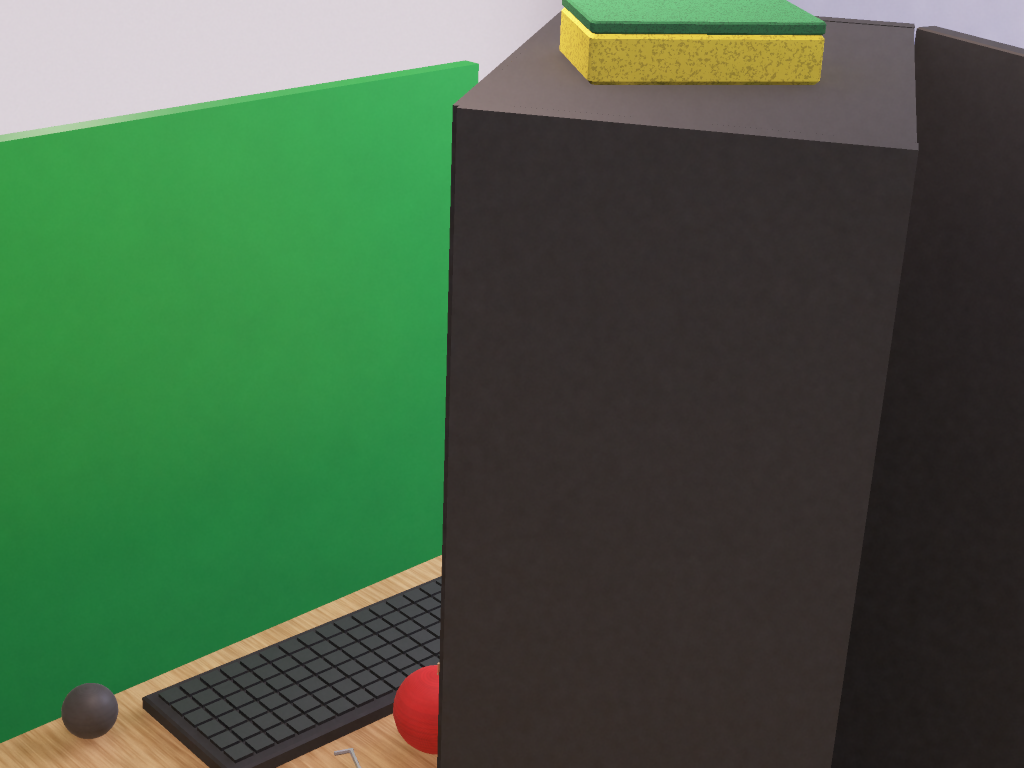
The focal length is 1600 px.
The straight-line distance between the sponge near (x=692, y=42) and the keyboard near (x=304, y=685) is 0.72 m.
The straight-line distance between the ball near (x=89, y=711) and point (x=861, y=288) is 0.77 m.
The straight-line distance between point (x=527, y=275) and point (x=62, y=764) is 0.69 m.
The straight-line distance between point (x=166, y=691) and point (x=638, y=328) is 0.71 m.
